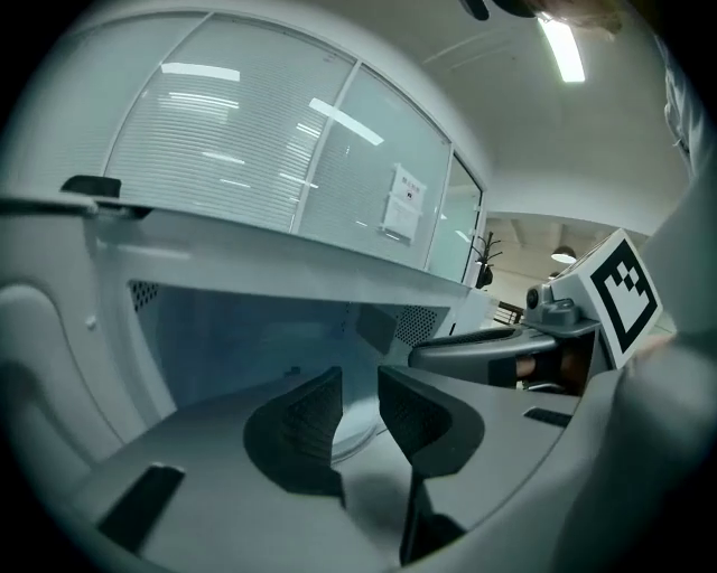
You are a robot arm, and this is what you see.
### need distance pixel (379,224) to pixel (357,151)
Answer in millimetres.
447 millimetres.

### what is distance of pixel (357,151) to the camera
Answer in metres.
0.810 metres.

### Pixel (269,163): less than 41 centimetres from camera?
No.

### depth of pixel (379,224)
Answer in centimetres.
100.9 centimetres.

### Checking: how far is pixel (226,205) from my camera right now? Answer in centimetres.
58.3 centimetres.

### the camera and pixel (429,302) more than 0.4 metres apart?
No.

